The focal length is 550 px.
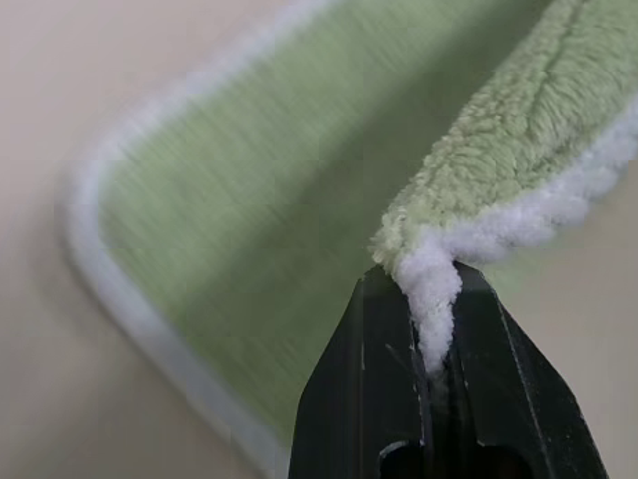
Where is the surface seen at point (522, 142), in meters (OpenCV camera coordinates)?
(0.033, -0.016, 0.085)

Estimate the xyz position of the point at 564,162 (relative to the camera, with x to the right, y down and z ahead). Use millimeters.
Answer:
(40, -13, 86)

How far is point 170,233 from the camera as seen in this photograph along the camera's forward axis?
0.156 m

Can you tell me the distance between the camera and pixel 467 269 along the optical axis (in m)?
0.076

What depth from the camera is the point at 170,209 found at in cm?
15.9

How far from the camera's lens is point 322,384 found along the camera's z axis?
0.065 m

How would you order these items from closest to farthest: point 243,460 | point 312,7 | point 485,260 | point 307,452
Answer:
1. point 307,452
2. point 485,260
3. point 243,460
4. point 312,7

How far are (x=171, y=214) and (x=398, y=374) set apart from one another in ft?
0.360

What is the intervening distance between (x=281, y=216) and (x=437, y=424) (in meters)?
0.098

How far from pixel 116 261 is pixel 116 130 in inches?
1.68

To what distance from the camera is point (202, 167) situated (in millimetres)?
163

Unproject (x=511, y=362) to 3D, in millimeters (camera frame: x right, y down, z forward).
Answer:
(23, 15, 64)

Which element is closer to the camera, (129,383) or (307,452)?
(307,452)

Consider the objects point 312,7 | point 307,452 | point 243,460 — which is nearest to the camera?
point 307,452

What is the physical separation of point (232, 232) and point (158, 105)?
0.167 feet

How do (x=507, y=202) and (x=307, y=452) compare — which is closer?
(x=307, y=452)

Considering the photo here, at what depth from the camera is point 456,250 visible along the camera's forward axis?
0.079m

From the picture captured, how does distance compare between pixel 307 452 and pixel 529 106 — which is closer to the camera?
pixel 307 452

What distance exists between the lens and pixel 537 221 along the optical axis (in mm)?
85

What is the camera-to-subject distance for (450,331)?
0.069 metres

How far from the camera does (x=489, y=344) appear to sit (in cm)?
6.6

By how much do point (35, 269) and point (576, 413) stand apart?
0.475 ft
